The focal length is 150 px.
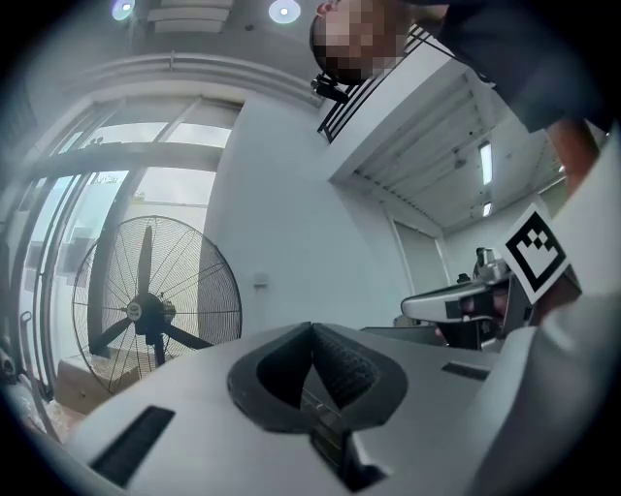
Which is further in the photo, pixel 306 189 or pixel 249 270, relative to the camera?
pixel 306 189

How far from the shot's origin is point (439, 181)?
7.113ft

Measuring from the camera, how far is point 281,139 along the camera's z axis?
5.584ft

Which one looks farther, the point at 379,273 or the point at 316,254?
the point at 379,273

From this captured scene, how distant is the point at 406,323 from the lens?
155.3cm

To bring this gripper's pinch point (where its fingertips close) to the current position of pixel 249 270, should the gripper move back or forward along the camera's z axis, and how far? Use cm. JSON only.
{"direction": "forward", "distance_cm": 87.7}

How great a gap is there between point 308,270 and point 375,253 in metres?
1.009

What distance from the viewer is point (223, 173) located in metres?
1.132

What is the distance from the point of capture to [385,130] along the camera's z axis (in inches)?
46.79

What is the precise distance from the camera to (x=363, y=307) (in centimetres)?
135.5

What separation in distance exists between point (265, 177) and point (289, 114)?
1957 mm

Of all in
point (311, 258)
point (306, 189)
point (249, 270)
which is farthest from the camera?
point (306, 189)

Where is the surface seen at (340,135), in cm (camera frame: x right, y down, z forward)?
(39.2, -149.0, 160.9)

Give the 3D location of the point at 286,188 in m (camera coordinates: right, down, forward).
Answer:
(-0.239, -0.617, 1.420)

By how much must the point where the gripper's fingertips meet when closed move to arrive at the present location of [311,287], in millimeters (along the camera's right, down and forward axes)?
(7, 266, 1064)

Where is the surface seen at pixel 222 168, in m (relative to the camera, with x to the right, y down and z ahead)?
(-0.818, -0.756, 1.146)

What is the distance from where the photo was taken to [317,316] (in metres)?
1.107

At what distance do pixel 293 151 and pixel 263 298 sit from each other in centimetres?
179.9

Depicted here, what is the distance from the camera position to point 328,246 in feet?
4.634

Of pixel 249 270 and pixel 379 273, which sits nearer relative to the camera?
pixel 249 270

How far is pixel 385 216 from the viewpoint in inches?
90.12

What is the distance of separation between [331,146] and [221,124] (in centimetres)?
172.2

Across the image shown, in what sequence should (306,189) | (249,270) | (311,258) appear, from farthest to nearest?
(306,189) > (311,258) > (249,270)

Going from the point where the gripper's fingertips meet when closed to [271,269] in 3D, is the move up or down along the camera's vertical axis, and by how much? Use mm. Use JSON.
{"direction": "down", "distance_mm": 107}

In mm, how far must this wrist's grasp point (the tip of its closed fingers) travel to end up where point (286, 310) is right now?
1002

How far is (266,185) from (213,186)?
1.566 feet

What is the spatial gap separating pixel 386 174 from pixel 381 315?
2143mm
